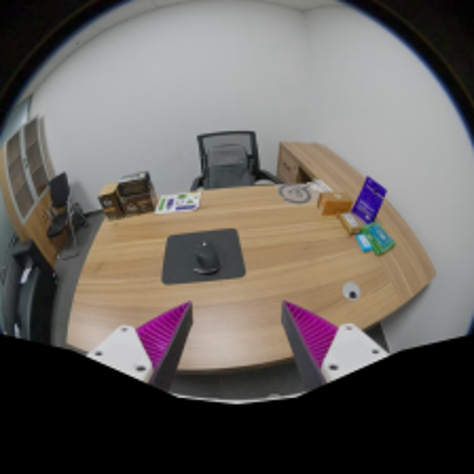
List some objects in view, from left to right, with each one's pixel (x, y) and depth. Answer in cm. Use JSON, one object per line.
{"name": "brown cardboard box", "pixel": [108, 199], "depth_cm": 64.6}
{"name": "dark brown box", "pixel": [134, 204], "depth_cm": 70.4}
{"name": "dark brown box", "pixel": [138, 183], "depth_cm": 65.6}
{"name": "black mouse pad", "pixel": [178, 261], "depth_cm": 57.2}
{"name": "black computer mouse", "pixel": [208, 261], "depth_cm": 54.0}
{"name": "black mesh office chair", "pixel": [227, 157], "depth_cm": 113.9}
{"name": "wooden cabinet", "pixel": [288, 170], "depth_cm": 137.4}
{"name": "white printed paper", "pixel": [320, 185], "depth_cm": 89.5}
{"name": "brown cardboard box", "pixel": [329, 204], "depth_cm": 69.5}
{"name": "small light blue packet", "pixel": [365, 244], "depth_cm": 58.6}
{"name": "purple box", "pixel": [369, 202], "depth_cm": 65.7}
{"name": "green packet", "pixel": [379, 240], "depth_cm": 58.5}

